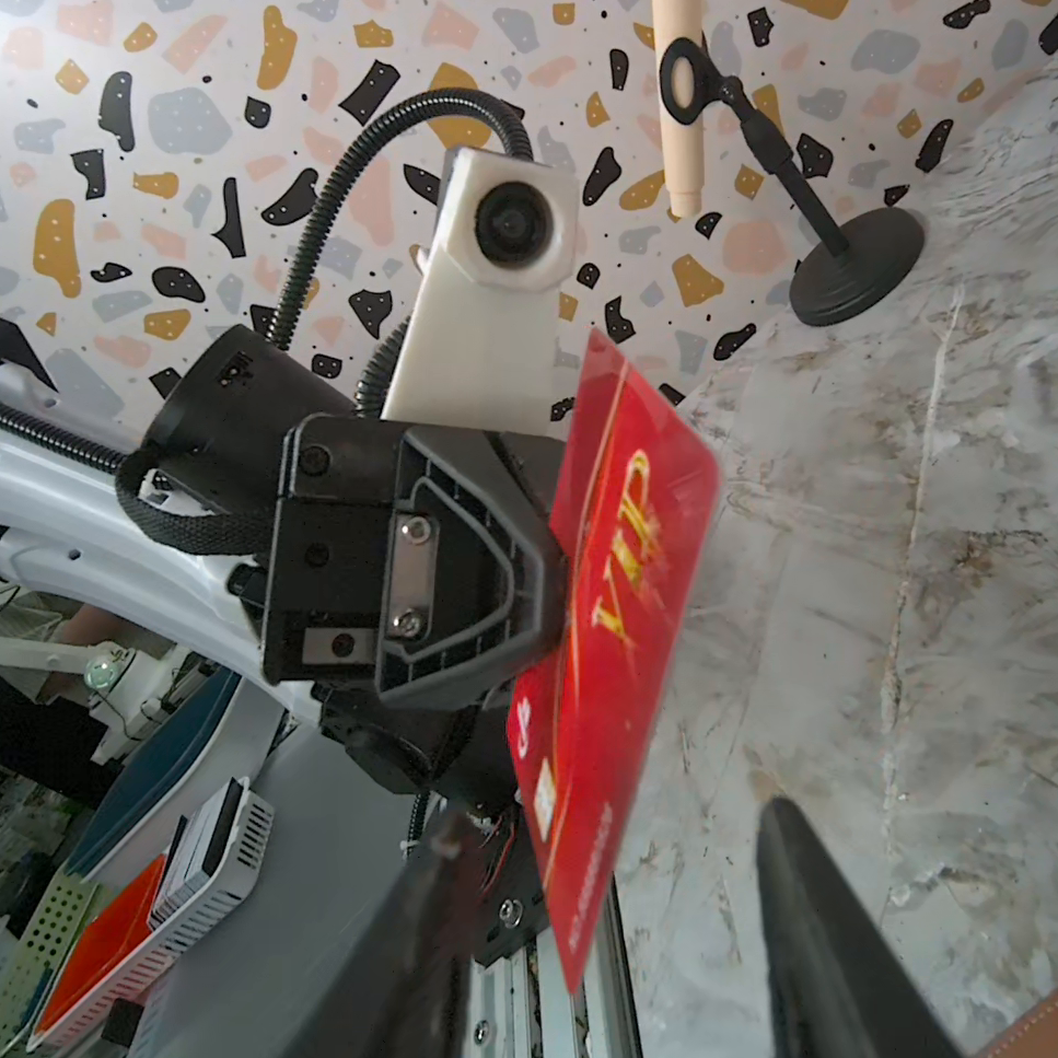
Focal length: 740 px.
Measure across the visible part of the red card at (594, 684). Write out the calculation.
Real size ≈ 8.3 cm
Edges: (547, 901), (658, 393)
Apparent size = √((658 - 547)² + (901 - 393)²) = 520 px
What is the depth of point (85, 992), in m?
0.635
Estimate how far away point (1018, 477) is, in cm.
37.7
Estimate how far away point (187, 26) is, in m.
0.576
